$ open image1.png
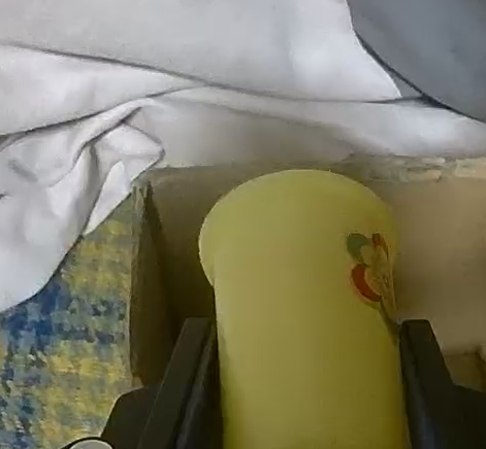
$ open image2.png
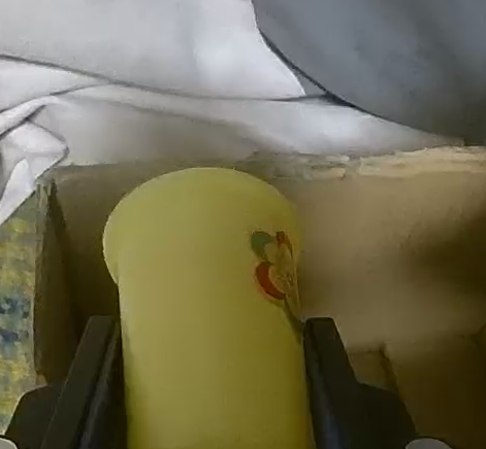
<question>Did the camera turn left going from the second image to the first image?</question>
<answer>yes</answer>
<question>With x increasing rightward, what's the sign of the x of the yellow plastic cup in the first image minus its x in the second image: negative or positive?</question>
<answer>positive</answer>
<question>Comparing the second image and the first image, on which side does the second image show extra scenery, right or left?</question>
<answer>right</answer>
